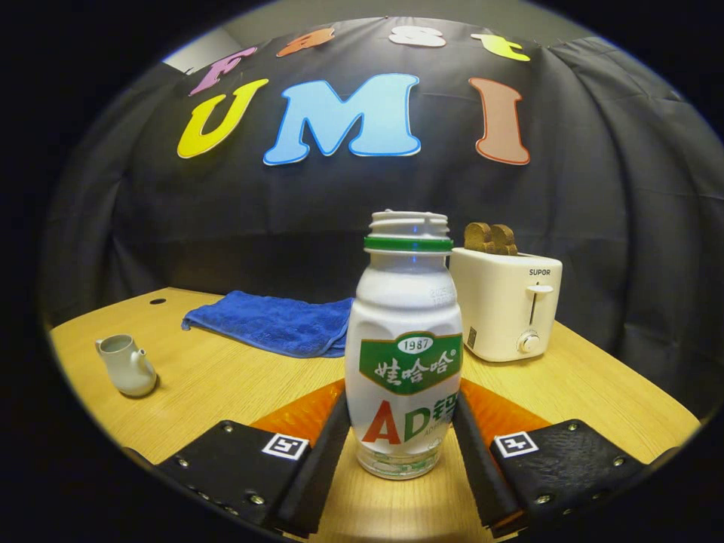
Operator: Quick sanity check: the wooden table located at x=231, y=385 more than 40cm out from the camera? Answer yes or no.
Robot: no
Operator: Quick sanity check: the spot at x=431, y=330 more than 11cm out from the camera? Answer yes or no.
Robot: no
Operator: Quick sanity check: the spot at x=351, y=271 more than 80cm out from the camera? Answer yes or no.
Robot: no
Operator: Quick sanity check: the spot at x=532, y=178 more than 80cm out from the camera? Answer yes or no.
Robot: no
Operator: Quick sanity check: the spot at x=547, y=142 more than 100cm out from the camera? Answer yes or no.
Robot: no
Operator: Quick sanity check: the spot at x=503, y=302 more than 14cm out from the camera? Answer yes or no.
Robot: yes
